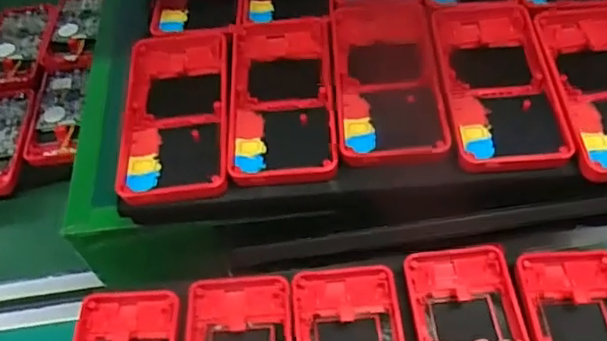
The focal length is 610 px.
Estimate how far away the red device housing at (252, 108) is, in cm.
37.7
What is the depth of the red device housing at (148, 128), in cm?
37.7
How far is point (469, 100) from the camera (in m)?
0.365
